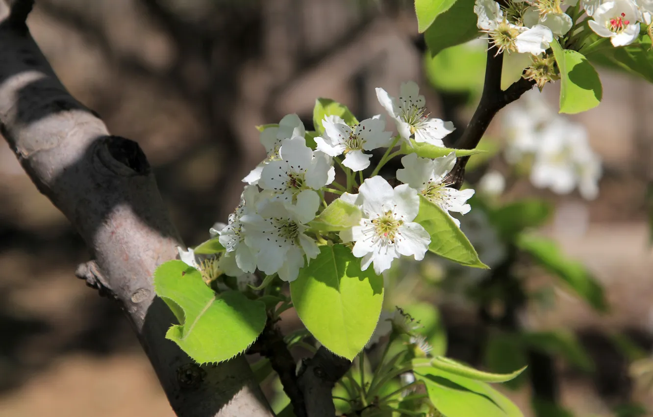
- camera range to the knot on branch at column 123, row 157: 34.9 cm.
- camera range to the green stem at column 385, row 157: 30.4 cm.
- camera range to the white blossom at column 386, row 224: 28.7 cm.
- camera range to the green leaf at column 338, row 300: 29.0 cm.
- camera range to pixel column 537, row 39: 28.8 cm.
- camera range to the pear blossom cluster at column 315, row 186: 29.0 cm.
